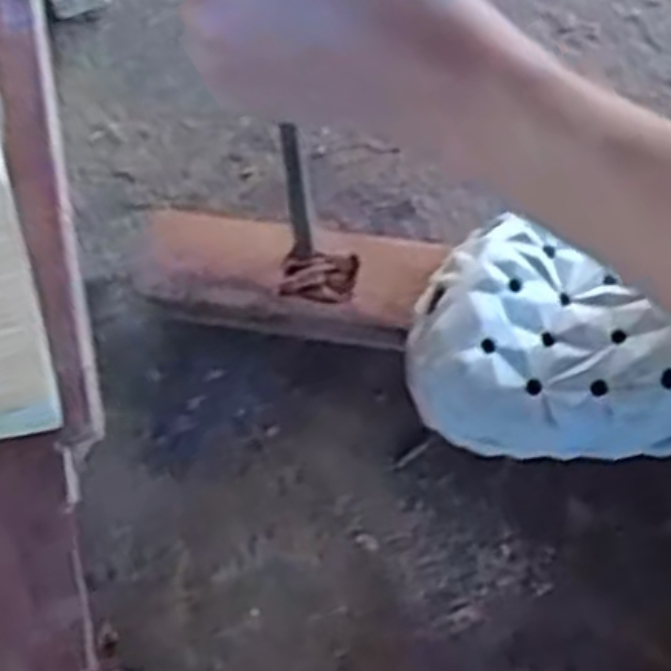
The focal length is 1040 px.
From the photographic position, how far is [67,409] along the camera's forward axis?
41.1 cm

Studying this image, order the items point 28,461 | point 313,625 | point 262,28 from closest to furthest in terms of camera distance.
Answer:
1. point 262,28
2. point 28,461
3. point 313,625

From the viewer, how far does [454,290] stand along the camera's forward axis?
42.5 cm

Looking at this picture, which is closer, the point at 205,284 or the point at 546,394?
the point at 546,394

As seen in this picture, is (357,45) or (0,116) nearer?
(357,45)

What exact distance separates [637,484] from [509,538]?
66 millimetres

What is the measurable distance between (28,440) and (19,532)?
0.109 ft

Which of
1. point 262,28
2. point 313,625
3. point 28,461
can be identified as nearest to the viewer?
point 262,28

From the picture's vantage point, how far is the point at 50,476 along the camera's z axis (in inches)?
16.08

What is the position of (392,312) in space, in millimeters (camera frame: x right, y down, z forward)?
(26, -11, 479)

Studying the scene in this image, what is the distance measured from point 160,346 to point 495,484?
0.577 feet

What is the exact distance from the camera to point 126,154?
0.55 meters

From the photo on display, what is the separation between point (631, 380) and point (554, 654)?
135 mm

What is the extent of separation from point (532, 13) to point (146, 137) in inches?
8.75

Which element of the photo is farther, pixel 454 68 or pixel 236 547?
pixel 236 547

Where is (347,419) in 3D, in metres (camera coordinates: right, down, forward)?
(0.006, 0.039, 0.501)

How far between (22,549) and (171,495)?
103mm

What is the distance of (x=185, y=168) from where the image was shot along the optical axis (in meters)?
0.55

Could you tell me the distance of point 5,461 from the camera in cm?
41.0

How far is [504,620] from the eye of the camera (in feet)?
1.56

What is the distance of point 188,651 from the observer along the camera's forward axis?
477 millimetres

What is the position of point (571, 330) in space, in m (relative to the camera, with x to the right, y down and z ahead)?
(0.097, -0.002, 0.426)

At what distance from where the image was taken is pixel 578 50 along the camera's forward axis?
557 mm
